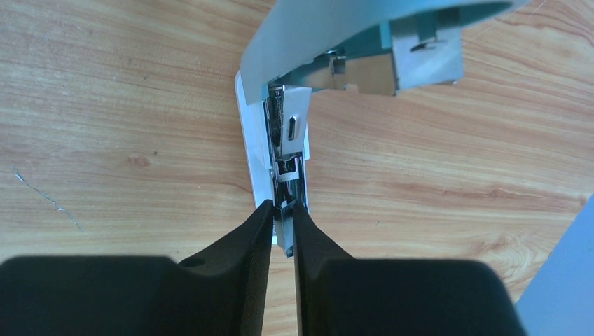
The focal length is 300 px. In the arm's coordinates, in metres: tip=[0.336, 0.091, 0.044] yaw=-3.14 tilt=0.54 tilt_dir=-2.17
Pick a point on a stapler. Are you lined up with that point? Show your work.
Stapler: at (378, 47)
Going straight down, the gripper lands at: (268, 182)
Gap right in the image: about -0.001 m
Gap up in the image: about 0.076 m
Image right, in the arm's axes = (cos(yaw), sin(yaw)) = (cos(-3.14), sin(-3.14)) = (-1.000, -0.002)
Image up, in the arm's axes = (-sin(yaw), cos(yaw)) = (0.002, -1.000)
Move = gap right * image right + gap up * image up = -0.001 * (-1.000, -0.002) + 0.076 * (0.002, -1.000) = (0.001, -0.076) m
Target = tip + move = (0.336, 0.091) + (0.001, -0.076) = (0.337, 0.015) m
Distance to move = sqrt(0.001^2 + (-0.076)^2) = 0.076 m
Lined up (within 0.02 m)? 0.076 >= 0.02, so no
